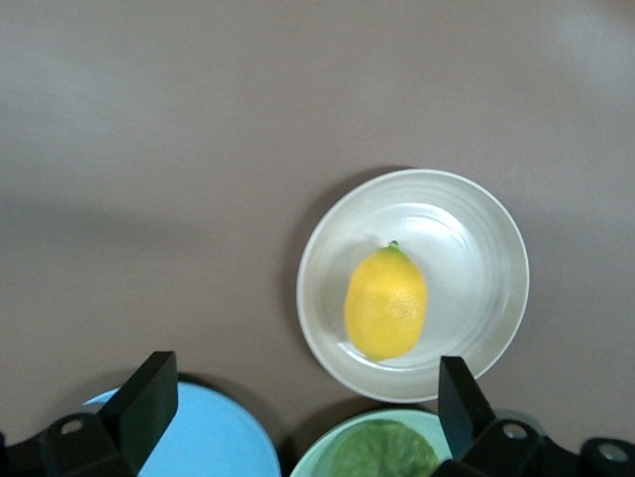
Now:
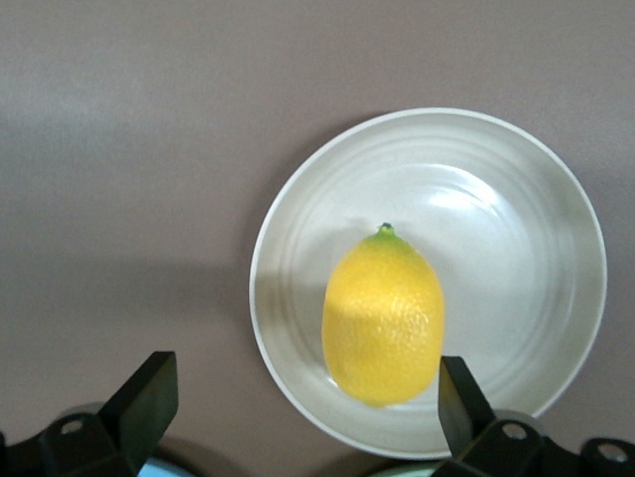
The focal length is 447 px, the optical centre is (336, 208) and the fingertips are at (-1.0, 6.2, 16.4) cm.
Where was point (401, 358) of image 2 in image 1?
[399, 326]
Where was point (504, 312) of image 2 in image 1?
[461, 308]
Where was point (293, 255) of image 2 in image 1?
[326, 256]
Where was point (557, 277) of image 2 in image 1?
[497, 288]
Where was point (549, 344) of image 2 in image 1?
[488, 332]
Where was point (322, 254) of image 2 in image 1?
[345, 257]
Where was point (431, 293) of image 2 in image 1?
[420, 288]
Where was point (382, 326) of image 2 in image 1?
[390, 306]
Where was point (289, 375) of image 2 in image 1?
[315, 338]
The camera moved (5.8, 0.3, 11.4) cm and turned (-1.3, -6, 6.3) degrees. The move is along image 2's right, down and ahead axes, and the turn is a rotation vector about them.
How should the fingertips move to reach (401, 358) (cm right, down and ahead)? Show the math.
Match in image 1: (399, 326)
Lens distortion: small
Without the rotation = (399, 326) rotated by (1.3, 6, -6.3) degrees = (459, 307)
Disparity in x = 459 - 401 = 58 px
Pixels from centre = 459 - 336 = 123 px
Depth = (focal length * move right - pixels from centre * move ahead) / disparity = (447 * 5.8 - 123 * 11.4) / 58 = (2592.6 - 1402.2) / 58 = 1190.4 / 58 = 20.5 cm
Right of the camera = (x - centre x) * depth / focal length = (401 - 336) * 20.5 / 447 = 3.0 cm
Down from the camera = (y - centre y) * depth / focal length = (358 - 208) * 20.5 / 447 = 6.9 cm
Offset = (right, down, depth) - fingertips = (3.0, 6.9, 20.5) - (-1.0, 6.2, 16.4) = (4.0, 0.7, 4.1) cm
Would the fingertips close on that exact spot? no
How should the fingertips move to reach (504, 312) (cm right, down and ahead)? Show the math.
Match in image 1: (461, 308)
Lens distortion: small
Without the rotation = (461, 308) rotated by (1.3, 6, -6.3) degrees = (523, 284)
Disparity in y = 284 - 312 = -28 px
Pixels from centre = 284 - 208 = 76 px
Depth = (focal length * move down - pixels from centre * move ahead) / disparity = (447 * 0.3 - 76 * 11.4) / (-28) = (134.1 - 866.4) / (-28) = -732.3 / (-28) = 26.2 cm
Right of the camera = (x - centre x) * depth / focal length = (504 - 336) * 26.2 / 447 = 9.8 cm
Down from the camera = (y - centre y) * depth / focal length = (312 - 208) * 26.2 / 447 = 6.1 cm
Offset = (right, down, depth) - fingertips = (9.8, 6.1, 26.2) - (-1.0, 6.2, 16.4) = (10.8, -0.1, 9.8) cm
Would the fingertips close on that exact spot? no
